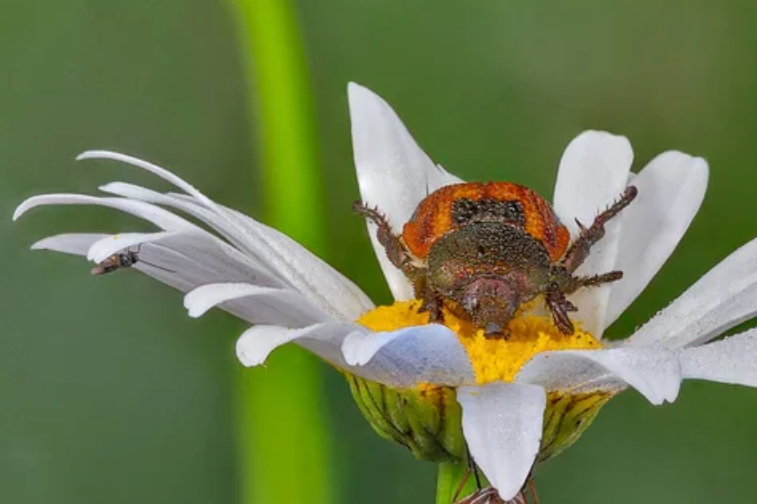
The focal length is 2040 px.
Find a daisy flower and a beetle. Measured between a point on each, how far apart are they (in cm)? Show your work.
Daisy flower: pixel (532, 359), depth ≈ 8.0 cm
Beetle: pixel (494, 252), depth ≈ 8.6 cm
Difference across the image ≈ 0.5 cm
Depth difference = 8.6 - 8.0 = 0.6 cm
Straight-line distance = √(difference across the image² + depth difference²) = √(0.5² + 0.6²) = 0.8 cm
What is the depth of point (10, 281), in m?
0.115
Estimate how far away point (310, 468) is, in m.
0.103
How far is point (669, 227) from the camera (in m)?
0.097
